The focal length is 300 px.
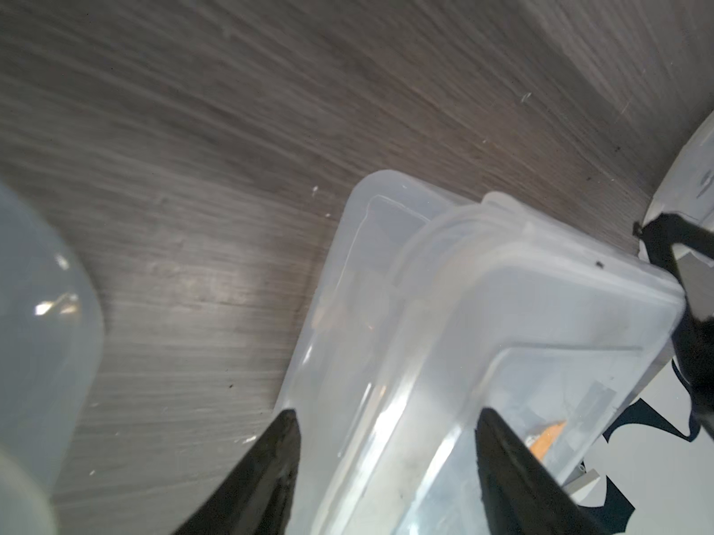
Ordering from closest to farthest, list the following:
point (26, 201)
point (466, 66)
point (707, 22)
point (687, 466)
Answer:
point (26, 201), point (466, 66), point (707, 22), point (687, 466)

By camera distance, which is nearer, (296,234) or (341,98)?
(341,98)

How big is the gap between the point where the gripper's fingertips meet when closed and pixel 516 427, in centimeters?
13.4

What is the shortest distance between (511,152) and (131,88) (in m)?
0.16

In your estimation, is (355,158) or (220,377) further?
(220,377)

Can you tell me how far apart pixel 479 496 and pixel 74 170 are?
265 mm

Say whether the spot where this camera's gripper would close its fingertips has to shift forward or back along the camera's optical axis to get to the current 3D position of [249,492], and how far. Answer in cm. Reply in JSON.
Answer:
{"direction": "back", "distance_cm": 2.9}

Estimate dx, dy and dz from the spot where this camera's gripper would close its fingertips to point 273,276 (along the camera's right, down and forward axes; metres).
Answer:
(-0.046, -0.044, 0.044)

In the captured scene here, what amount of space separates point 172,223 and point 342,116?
0.07m

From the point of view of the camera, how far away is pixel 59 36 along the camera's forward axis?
8.3 cm

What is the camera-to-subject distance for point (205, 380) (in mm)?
156

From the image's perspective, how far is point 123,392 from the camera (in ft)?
0.47

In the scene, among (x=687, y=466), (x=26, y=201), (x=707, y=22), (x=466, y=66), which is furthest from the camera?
(x=687, y=466)

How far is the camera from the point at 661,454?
0.52 m

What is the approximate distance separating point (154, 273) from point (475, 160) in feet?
0.49

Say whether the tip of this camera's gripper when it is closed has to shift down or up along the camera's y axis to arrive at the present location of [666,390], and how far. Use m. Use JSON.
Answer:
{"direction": "down", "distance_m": 0.172}

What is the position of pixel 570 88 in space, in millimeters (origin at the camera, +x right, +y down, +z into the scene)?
(112, -87, 144)

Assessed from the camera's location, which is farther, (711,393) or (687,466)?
(687,466)

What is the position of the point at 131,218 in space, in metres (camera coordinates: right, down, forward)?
(-0.077, -0.016, 0.110)

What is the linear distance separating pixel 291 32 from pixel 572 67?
0.449 ft

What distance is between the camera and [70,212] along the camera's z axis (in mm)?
104

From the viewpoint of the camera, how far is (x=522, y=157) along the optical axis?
0.16 m

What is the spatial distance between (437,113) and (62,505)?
0.25 m

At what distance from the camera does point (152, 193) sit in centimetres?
10.8

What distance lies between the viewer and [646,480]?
0.53 metres

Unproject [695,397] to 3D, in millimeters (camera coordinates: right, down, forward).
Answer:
(155, 56, 126)

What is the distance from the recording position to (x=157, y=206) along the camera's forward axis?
0.364ft
